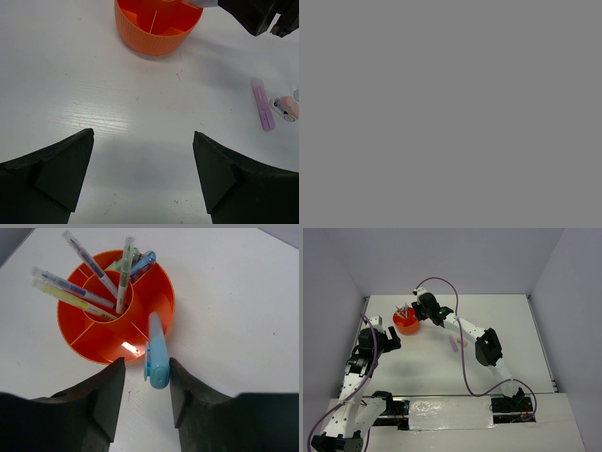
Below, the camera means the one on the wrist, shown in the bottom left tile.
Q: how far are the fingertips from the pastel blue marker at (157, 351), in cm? ~1.2 cm.
